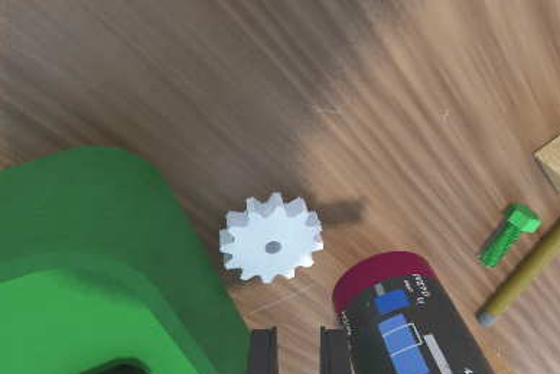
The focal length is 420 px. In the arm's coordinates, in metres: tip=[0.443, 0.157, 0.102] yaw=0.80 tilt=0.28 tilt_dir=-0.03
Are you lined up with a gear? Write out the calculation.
Gear: pixel (267, 228)
Spot straight below the gripper: (270, 219)
Error right in the image ≈ -0.001 m
Error up in the image ≈ -0.005 m
Image right, in the arm's axes = (cos(yaw), sin(yaw)) = (cos(0.80), sin(0.80)) = (0.697, 0.717)
Image up, in the arm's axes = (-sin(yaw), cos(yaw)) = (-0.717, 0.697)
Move = error right × image right + error up × image up = -0.001 × (0.697, 0.717) + (-0.005) × (-0.717, 0.697) = (0.003, -0.004) m
Goal = tip + move = (0.443, 0.157) + (0.003, -0.004) = (0.446, 0.153) m
Distance to move = √(0.003² + (-0.004)²) = 0.005 m
Lined up (within 0.02 m)? 0.005 < 0.02, so yes
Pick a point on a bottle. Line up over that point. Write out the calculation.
Bottle: pixel (425, 355)
Spot straight below the gripper: (270, 219)
Error right in the image ≈ 0.052 m
Error up in the image ≈ -0.040 m
Image right, in the arm's axes = (cos(yaw), sin(yaw)) = (cos(0.80), sin(0.80)) = (0.697, 0.717)
Image up, in the arm's axes = (-sin(yaw), cos(yaw)) = (-0.717, 0.697)
Move = error right × image right + error up × image up = 0.052 × (0.697, 0.717) + (-0.040) × (-0.717, 0.697) = (0.065, 0.009) m
Goal = tip + move = (0.443, 0.157) + (0.065, 0.009) = (0.508, 0.166) m
Distance to move = √(0.065² + 0.009²) = 0.066 m
Lined up before moving (within 0.02 m)? 0.066 ≥ 0.02, so no
